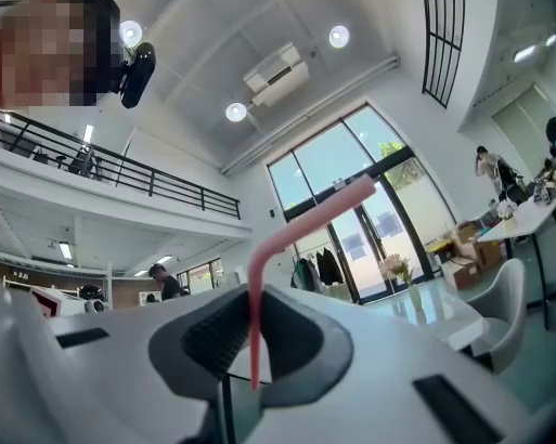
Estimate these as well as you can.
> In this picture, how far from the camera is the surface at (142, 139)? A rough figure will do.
That's 2.8 m.
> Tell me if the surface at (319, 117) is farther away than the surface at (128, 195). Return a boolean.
True
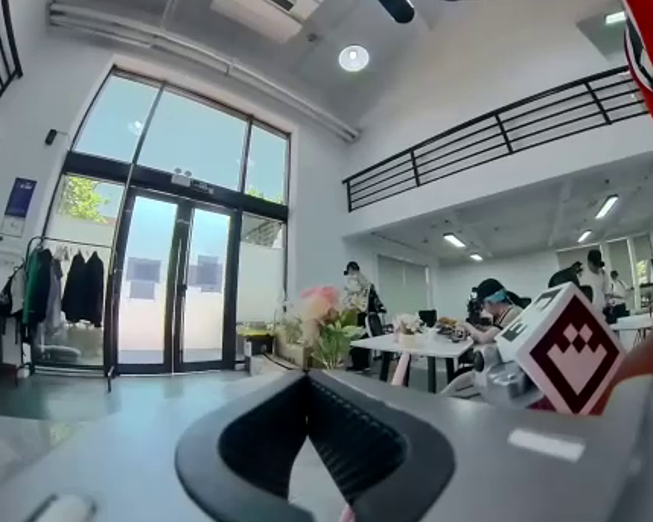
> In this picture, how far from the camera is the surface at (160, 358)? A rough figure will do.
That's 2.4 m.
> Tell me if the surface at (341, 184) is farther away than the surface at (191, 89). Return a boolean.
True
